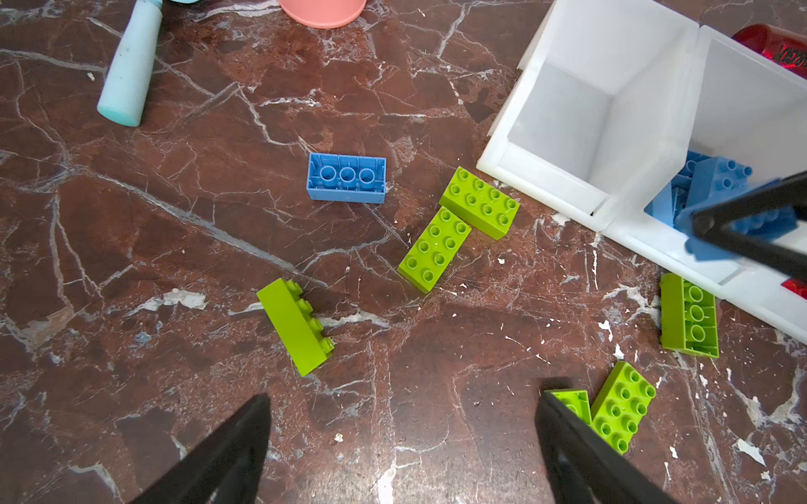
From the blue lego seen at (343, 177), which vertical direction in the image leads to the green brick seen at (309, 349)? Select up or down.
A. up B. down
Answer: B
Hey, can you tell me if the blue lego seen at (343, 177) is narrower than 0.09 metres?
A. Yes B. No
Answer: A
